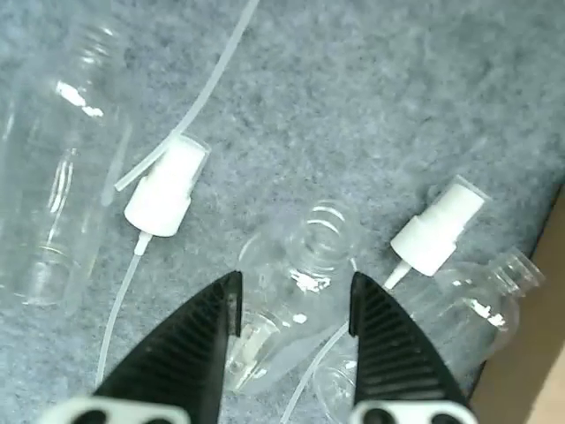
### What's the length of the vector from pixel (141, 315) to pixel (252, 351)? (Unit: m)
0.060 meters

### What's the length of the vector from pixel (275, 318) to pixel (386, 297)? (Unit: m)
0.096 meters

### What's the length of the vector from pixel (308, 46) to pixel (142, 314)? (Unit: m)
0.150 meters

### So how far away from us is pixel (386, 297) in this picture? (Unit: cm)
11.9 centimeters

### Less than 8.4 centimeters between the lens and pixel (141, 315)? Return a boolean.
false

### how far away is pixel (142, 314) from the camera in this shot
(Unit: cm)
20.3 centimeters

